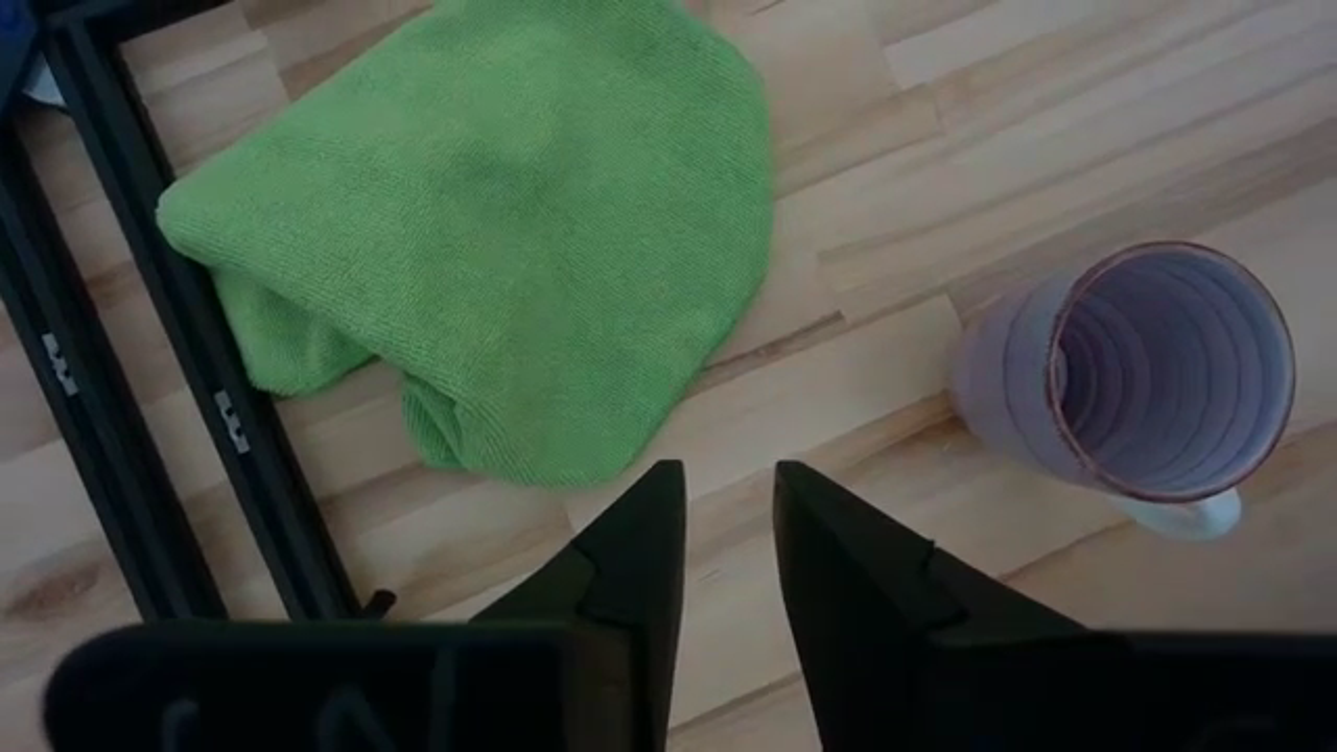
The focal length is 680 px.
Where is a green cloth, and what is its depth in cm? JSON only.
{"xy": [485, 222], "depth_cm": 27.8}
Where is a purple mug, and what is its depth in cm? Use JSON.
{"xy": [1124, 368], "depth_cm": 28.3}
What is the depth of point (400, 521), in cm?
30.7
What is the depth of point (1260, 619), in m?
0.330
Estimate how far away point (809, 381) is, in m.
0.319
